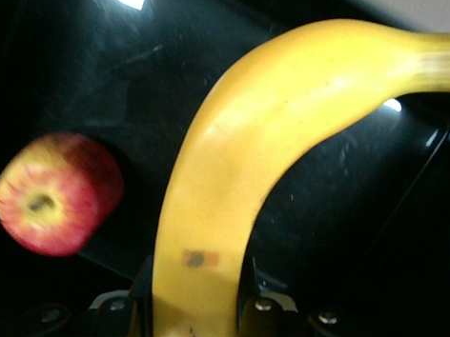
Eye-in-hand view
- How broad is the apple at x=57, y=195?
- About 6.1 centimetres, judging by the image.
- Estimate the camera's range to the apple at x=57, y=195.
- The depth is 20.7 centimetres.
